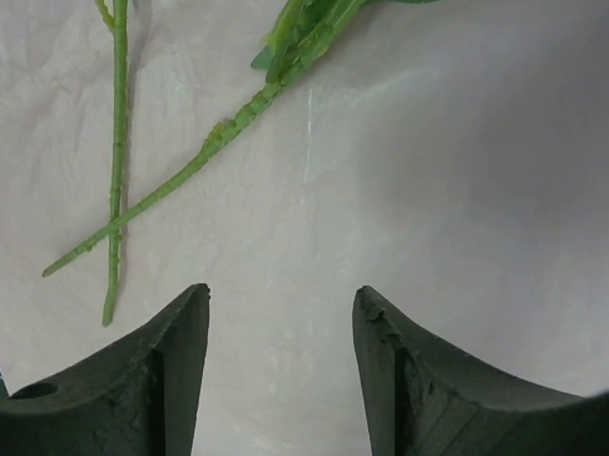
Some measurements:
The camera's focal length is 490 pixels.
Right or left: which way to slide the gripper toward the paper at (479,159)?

right

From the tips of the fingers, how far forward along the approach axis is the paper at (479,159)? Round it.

approx. 4 cm

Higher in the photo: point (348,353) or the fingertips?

the fingertips

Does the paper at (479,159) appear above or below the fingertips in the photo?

above

